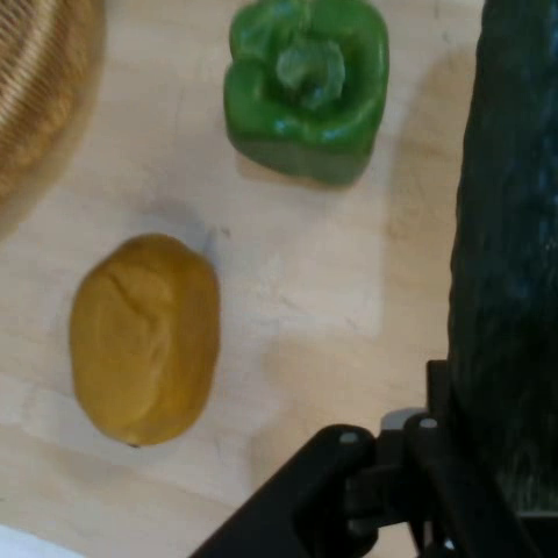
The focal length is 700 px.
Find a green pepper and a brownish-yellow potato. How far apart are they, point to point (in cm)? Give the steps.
Green pepper: pixel (308, 87), depth ≈ 27.9 cm
Brownish-yellow potato: pixel (145, 337), depth ≈ 29.0 cm
Gap across the image ≈ 12.1 cm
Depth gap = 29.0 - 27.9 = 1.1 cm
Total distance = √(gap across the image² + depth gap²) = √(12.1² + 1.1²) = 12.1 cm
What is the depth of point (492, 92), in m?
0.14
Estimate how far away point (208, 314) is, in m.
0.32
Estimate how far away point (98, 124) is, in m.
0.36
